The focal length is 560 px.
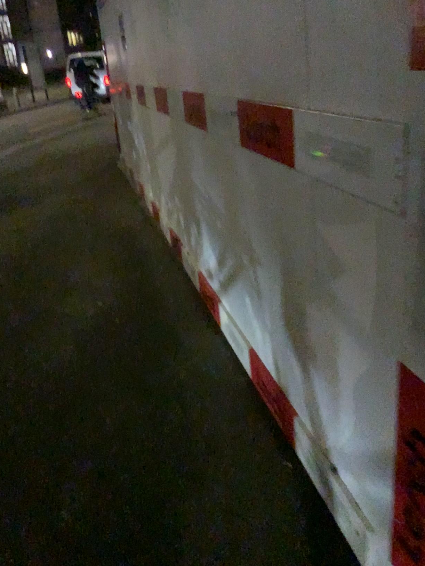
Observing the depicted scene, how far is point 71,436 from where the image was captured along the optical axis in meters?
2.11

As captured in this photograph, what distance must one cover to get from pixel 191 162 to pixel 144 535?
1.84 meters

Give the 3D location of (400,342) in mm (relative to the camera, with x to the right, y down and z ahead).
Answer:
(341, 109, 1029)

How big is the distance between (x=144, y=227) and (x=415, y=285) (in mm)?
3931

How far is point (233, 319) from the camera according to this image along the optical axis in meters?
2.47

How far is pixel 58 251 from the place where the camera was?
4.36 meters

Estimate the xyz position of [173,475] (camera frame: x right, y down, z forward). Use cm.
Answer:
(-13, 64, 187)

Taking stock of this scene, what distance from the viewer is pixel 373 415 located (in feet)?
4.07

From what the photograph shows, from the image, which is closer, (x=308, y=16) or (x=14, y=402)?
(x=308, y=16)

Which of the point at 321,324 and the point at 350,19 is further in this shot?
the point at 321,324

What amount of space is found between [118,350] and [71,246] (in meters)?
1.97

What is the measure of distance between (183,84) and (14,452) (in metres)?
1.81

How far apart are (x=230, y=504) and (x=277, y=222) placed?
34.4 inches

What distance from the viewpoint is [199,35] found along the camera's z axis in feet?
7.25

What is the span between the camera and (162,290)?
3.37 metres

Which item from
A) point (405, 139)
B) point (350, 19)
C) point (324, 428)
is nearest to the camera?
point (405, 139)

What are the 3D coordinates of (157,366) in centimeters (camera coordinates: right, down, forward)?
(-25, 38, 253)

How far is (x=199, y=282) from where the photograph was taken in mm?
3087

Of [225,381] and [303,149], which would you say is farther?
[225,381]

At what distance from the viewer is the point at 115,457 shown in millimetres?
1988

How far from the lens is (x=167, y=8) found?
8.99 feet

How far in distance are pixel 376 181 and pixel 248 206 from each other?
3.28ft

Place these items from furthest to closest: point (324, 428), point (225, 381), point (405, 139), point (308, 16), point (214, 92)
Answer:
point (225, 381)
point (214, 92)
point (324, 428)
point (308, 16)
point (405, 139)
